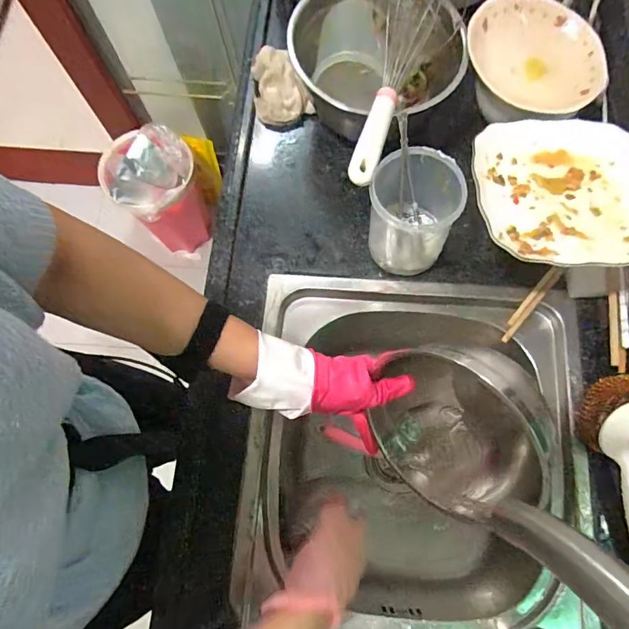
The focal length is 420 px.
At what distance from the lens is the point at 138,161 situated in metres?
1.131

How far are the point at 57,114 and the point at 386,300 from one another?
1232mm

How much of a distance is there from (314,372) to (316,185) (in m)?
0.305

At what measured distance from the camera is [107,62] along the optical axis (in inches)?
45.17

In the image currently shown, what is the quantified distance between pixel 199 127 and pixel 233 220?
82.6 centimetres

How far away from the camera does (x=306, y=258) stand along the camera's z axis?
1.769ft

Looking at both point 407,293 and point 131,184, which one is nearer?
point 407,293

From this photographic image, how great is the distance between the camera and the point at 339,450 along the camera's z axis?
2.010ft

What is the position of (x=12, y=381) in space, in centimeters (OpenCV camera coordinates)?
(-14.8, 3.6, 21.7)

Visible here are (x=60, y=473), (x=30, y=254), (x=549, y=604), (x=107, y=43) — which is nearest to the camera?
(x=60, y=473)

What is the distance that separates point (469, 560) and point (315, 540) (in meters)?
0.276

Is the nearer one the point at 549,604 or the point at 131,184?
the point at 549,604

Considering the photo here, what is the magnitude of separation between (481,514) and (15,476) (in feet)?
1.277

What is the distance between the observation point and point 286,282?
0.533m

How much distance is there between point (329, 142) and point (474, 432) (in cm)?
42.8

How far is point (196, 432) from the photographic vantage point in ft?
1.493

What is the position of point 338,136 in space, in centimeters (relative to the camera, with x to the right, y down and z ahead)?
(3.7, -23.4, 60.0)

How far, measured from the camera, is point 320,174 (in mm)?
595

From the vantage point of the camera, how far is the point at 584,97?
1.685 feet

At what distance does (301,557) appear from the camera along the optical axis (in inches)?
14.47

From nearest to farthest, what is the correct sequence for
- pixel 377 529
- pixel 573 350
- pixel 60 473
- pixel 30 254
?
pixel 60 473 < pixel 30 254 < pixel 573 350 < pixel 377 529

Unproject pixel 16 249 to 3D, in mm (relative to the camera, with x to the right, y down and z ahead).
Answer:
(-185, -38, 287)

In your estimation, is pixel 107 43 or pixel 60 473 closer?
pixel 60 473
